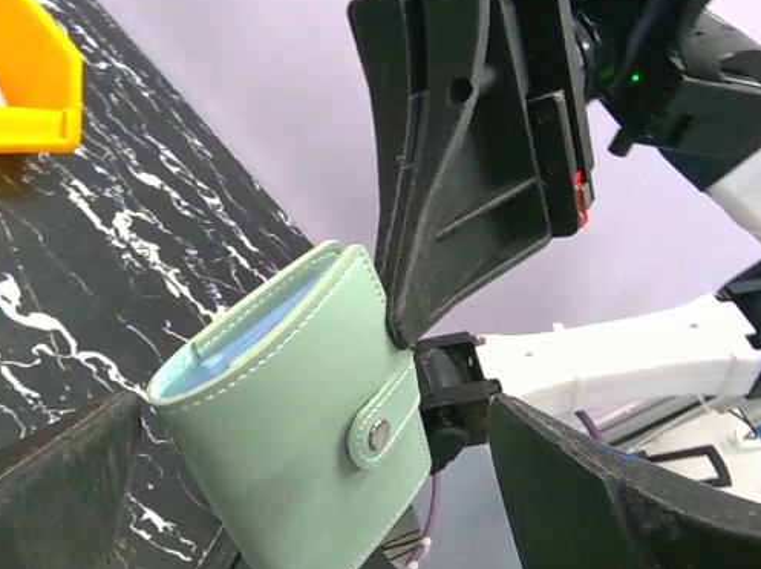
Q: L/R offset to the card holder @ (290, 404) from the tips?
A: left 0.006 meters
